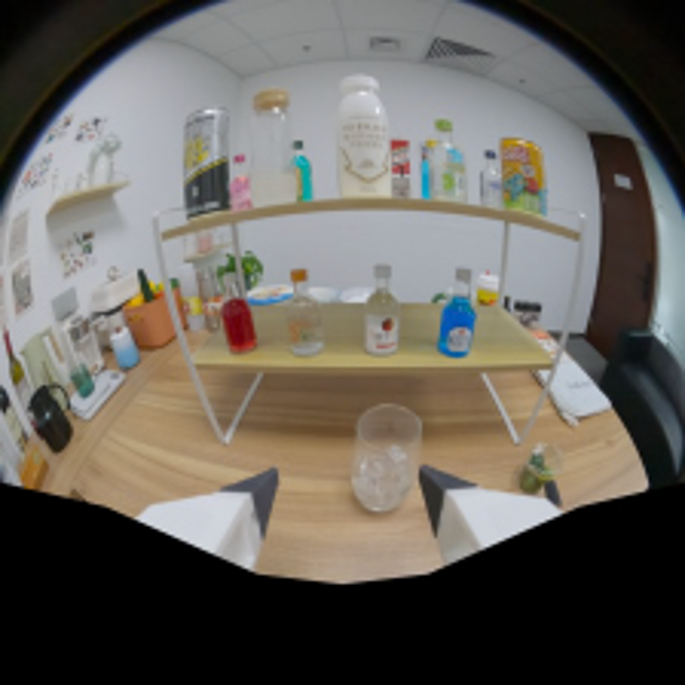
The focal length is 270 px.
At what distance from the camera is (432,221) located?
5.962 feet

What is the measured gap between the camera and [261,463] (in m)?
0.353

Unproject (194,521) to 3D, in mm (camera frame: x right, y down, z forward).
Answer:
(-49, 58, 62)

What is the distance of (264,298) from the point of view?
2.225 feet

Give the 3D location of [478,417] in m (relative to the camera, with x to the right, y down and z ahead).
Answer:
(0.235, 0.127, 0.409)

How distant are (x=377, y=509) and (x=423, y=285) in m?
2.026

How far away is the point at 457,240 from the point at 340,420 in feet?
6.366

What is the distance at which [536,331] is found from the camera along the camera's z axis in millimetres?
674

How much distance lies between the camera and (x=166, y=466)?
0.327m

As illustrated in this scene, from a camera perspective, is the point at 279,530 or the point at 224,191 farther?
the point at 279,530

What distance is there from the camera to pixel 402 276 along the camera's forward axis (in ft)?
6.745

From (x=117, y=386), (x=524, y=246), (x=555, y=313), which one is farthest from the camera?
(x=555, y=313)

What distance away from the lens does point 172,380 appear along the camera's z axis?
54.0cm

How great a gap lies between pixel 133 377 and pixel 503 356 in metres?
0.804

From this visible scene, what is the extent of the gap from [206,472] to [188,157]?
0.418 m

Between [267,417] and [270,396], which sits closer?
[267,417]

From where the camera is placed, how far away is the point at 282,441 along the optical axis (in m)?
0.392

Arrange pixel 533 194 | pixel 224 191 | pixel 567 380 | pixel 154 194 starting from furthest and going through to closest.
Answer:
pixel 154 194, pixel 567 380, pixel 224 191, pixel 533 194

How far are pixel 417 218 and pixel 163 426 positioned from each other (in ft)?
6.611

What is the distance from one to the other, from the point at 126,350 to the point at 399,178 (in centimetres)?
196.0

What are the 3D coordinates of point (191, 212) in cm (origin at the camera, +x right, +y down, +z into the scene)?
(-16.3, -14.3, 22.8)

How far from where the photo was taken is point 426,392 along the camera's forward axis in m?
0.479
